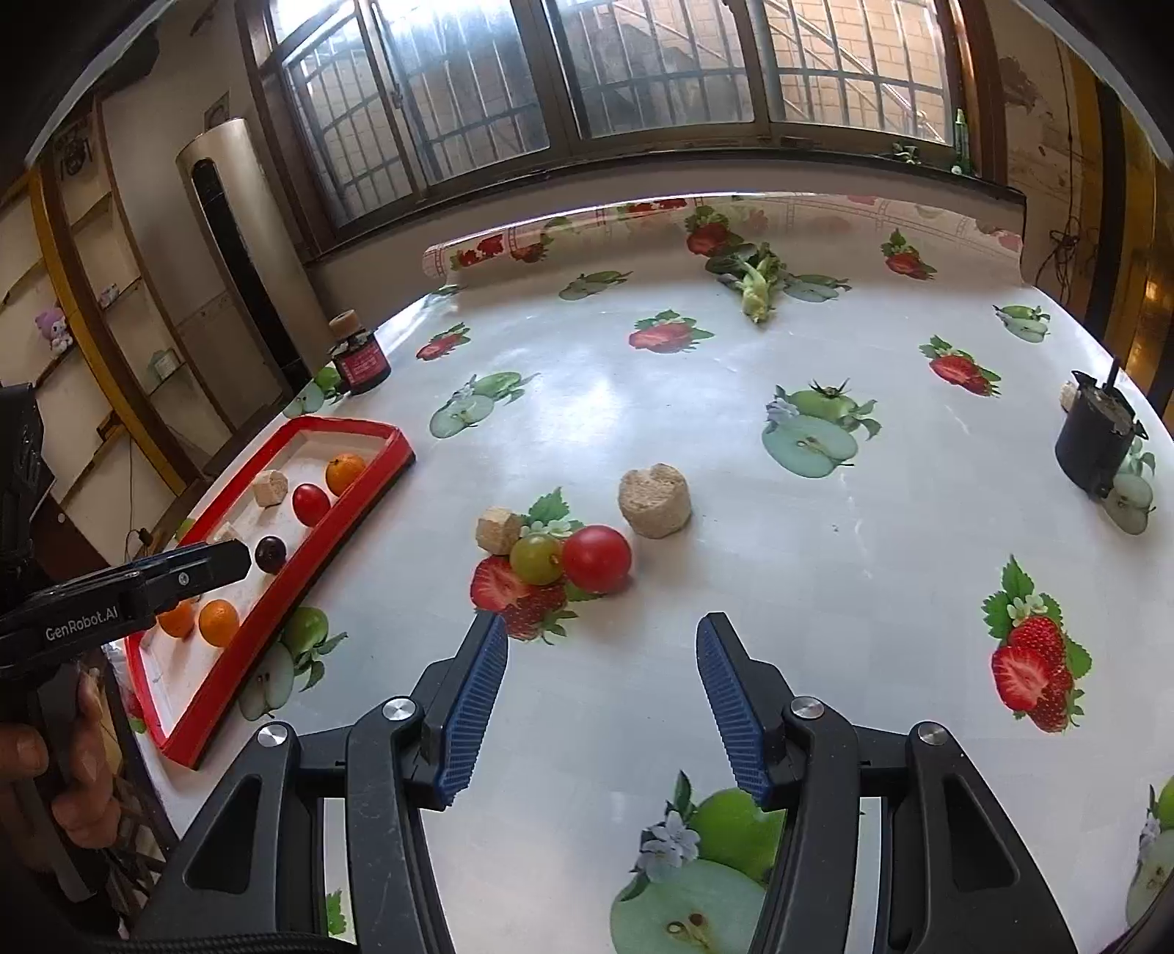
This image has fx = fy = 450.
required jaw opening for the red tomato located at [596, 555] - 32 mm
